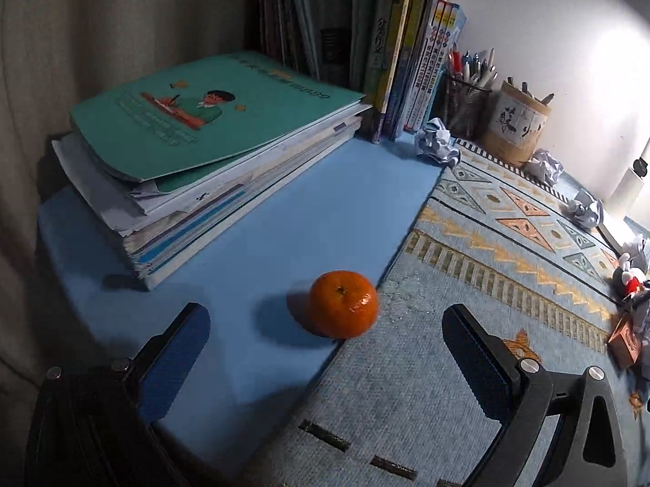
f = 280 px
Operator: Is the tangerine's width under 0.02 metres?
1) No 2) Yes
Robot: 1
Operator: What's the as-the-crow-flies distance from the green cover @ (209, 122) to the patterned mat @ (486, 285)?
1) 0.11 metres 2) 0.07 metres 3) 0.16 metres 4) 0.25 metres
Robot: 4
Operator: Measure how far the tangerine @ (343, 304) and the bamboo cup @ (515, 125) are from each other.
1) 0.39 metres 2) 0.28 metres
Robot: 1
